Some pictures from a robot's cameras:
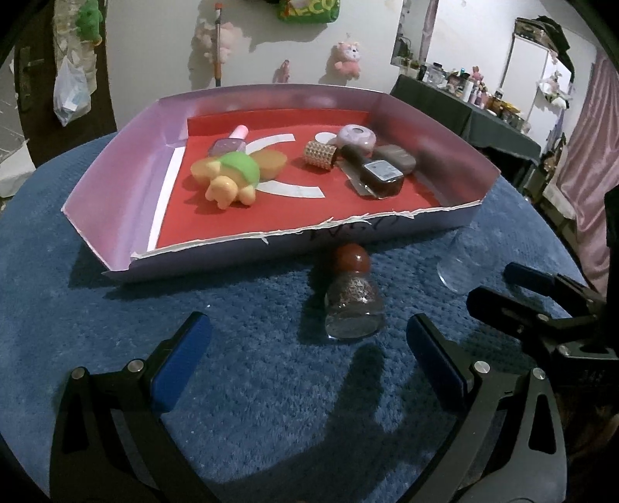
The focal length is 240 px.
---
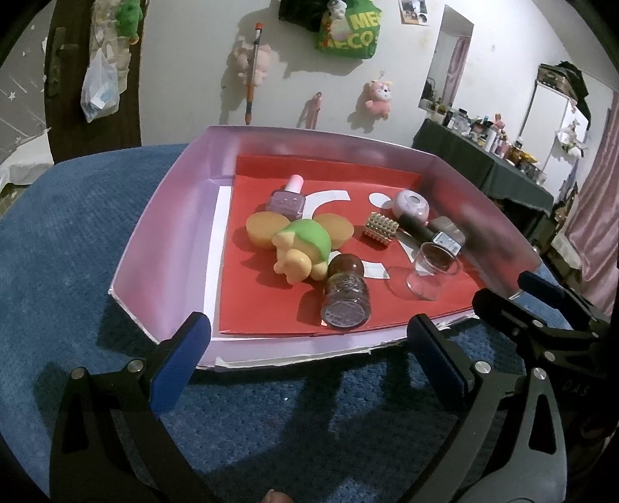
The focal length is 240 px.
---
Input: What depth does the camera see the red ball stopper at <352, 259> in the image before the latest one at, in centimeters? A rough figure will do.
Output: approximately 13 centimeters
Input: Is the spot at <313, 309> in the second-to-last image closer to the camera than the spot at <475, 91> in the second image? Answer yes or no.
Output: yes
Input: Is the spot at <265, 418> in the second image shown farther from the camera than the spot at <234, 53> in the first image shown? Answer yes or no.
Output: no
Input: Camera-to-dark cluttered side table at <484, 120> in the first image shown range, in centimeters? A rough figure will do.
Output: approximately 87 centimeters
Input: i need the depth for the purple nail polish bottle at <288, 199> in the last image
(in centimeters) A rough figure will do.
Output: approximately 22 centimeters
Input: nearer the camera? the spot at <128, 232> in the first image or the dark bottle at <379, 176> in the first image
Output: the spot at <128, 232> in the first image
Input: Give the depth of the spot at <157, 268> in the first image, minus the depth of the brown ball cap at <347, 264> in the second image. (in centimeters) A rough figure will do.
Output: -5 centimeters
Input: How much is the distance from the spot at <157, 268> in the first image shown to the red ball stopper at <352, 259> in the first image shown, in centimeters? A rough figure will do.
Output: approximately 11 centimeters
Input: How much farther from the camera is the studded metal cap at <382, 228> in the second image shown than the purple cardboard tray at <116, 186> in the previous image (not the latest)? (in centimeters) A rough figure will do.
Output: 8 centimeters
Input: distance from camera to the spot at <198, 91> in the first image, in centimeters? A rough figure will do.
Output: approximately 22 centimeters
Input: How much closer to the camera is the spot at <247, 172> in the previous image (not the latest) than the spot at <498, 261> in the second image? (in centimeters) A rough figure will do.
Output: 4 centimeters
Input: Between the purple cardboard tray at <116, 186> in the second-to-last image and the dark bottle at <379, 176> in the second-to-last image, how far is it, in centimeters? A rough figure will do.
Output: approximately 22 centimeters
